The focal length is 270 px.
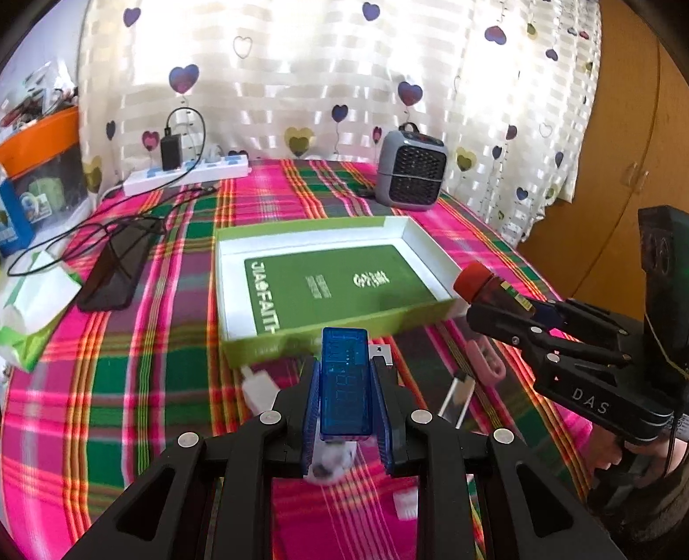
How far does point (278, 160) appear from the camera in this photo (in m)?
0.557

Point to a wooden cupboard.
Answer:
(629, 128)

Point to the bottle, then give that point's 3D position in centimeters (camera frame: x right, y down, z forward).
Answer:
(488, 289), at (9.1, 0.5, 15.5)

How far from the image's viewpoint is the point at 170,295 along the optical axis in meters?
0.225

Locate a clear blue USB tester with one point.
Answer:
[344,383]

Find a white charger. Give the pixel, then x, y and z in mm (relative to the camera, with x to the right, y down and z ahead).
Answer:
[258,388], at (-51, 64, 148)

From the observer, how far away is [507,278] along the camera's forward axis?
0.345 m

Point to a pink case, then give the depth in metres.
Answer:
(486,359), 0.217 metres

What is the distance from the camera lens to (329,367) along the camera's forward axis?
114 mm

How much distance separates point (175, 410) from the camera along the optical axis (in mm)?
149

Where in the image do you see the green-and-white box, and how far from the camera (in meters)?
(278,344), 0.182 meters

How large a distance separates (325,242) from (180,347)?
200 mm

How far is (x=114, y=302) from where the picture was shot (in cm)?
19.5

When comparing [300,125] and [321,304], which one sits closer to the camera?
[321,304]

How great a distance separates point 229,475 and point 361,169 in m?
0.626

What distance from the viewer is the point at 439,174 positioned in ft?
1.339

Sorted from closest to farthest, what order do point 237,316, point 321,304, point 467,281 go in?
1. point 467,281
2. point 237,316
3. point 321,304

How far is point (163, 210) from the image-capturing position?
339 mm

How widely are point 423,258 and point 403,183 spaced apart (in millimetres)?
147

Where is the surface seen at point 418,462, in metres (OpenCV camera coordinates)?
(0.020, 0.049, 0.059)

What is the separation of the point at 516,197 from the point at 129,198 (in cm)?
111.7

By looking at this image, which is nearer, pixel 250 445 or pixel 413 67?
pixel 250 445

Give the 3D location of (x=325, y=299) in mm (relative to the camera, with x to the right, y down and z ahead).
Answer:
(-18, 18, 254)
